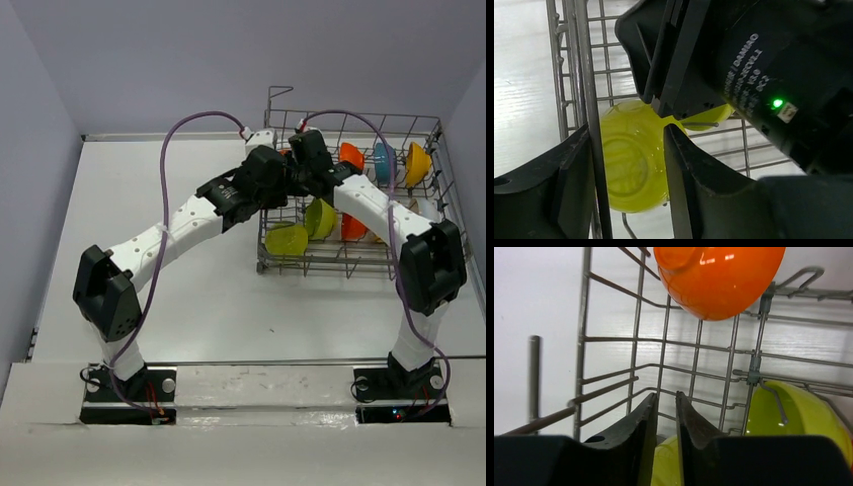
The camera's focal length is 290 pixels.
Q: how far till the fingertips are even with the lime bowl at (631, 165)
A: 2.8 cm.
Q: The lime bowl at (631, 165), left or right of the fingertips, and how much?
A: 0.5 cm to the left.
